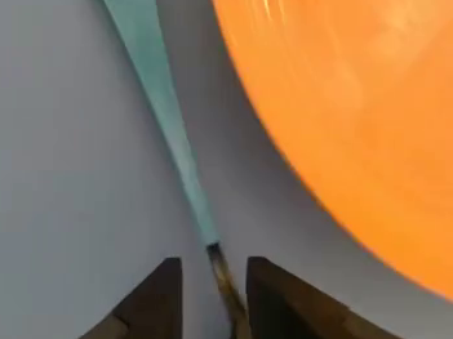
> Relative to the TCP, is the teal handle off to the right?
nope
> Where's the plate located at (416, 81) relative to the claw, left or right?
right
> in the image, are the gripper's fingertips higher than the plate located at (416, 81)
nope
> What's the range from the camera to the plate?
about 143 mm
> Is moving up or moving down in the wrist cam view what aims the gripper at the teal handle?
up
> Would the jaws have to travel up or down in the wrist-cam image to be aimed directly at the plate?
up
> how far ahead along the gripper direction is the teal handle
about 60 mm
